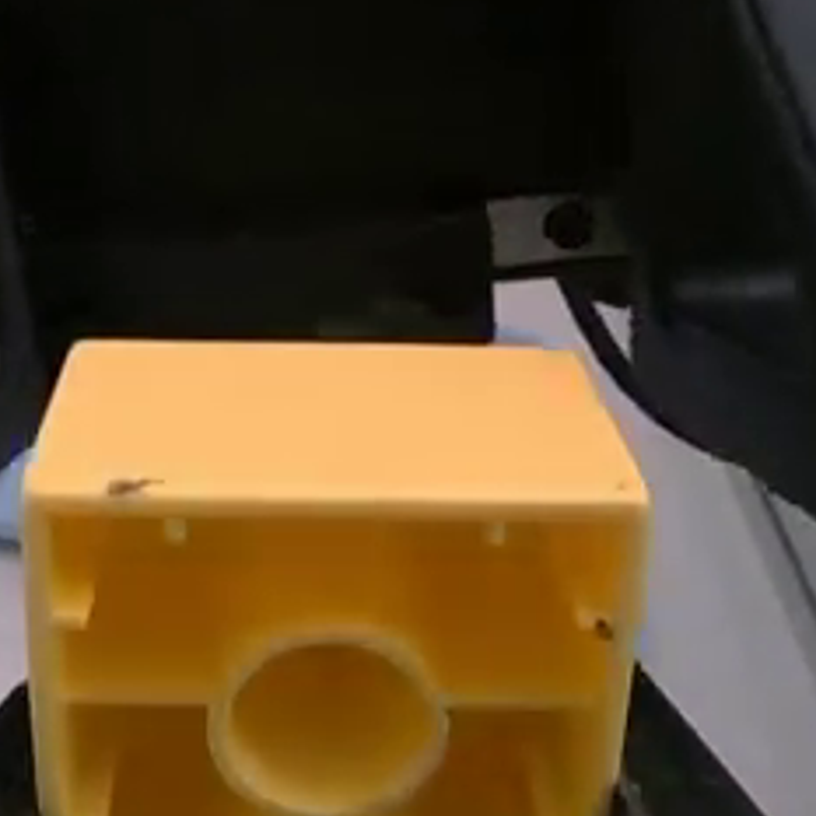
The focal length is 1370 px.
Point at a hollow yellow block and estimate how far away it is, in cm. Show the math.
Pixel: (337, 572)
Endpoints: (33, 710), (625, 710)
Size in the image = 625 - 33 = 592 px
True size ~ 3.2 cm
Depth = focal length * true size / size in the image = 1370 * 3.2 / 592 = 7.4 cm
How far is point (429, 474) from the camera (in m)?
0.071
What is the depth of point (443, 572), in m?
0.072
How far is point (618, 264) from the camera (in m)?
0.156
